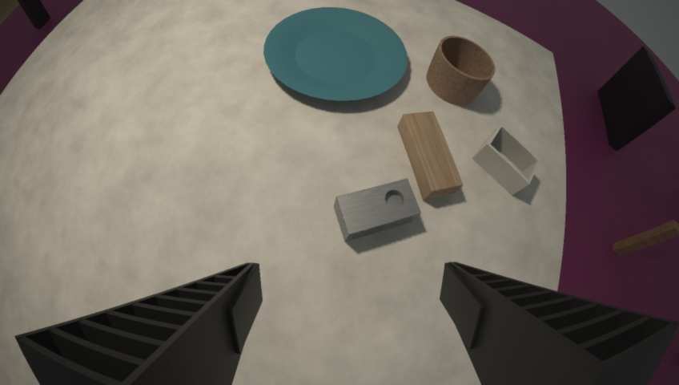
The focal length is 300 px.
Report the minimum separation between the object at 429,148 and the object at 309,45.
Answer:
4.2 cm.
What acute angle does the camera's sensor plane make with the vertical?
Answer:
68 deg.
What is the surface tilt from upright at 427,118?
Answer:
90 deg.
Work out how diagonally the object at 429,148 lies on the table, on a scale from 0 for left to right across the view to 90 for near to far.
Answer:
77 deg.
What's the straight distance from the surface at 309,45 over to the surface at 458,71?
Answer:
21.7 cm.
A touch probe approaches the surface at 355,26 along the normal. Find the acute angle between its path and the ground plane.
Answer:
68 deg.
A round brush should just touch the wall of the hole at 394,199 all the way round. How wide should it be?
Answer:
2.0 cm.
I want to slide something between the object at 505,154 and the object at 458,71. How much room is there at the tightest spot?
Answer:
5.7 cm.
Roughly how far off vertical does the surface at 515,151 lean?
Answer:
0 deg.
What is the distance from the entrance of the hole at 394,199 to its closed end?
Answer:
0.8 cm.
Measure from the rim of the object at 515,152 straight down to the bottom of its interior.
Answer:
3.7 cm.
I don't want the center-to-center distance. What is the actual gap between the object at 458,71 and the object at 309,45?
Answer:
3.4 cm.
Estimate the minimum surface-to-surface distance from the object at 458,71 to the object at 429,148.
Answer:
5.6 cm.
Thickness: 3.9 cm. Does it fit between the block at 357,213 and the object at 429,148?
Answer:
No.
